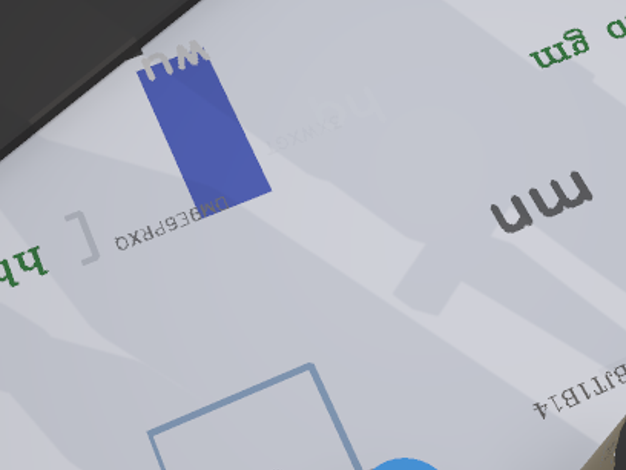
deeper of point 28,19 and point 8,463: Point 28,19.
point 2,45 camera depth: 58.5 centimetres.
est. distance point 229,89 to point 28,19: 11.4 centimetres.
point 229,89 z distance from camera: 58.4 centimetres.
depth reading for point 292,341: 52.4 centimetres.
